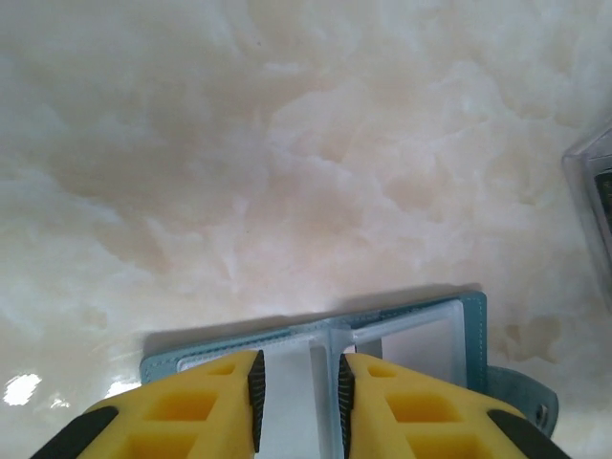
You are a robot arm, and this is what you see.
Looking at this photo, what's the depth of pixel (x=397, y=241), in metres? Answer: About 0.171 metres.
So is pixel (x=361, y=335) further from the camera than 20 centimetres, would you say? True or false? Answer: False.
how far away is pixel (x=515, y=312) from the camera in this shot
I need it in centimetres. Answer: 19.9 centimetres.
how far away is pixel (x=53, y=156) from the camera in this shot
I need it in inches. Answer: The depth is 5.0 inches.
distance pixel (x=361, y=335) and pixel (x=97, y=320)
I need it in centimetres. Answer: approx 10.3 centimetres
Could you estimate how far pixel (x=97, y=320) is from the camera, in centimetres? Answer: It's about 13.7 centimetres away.
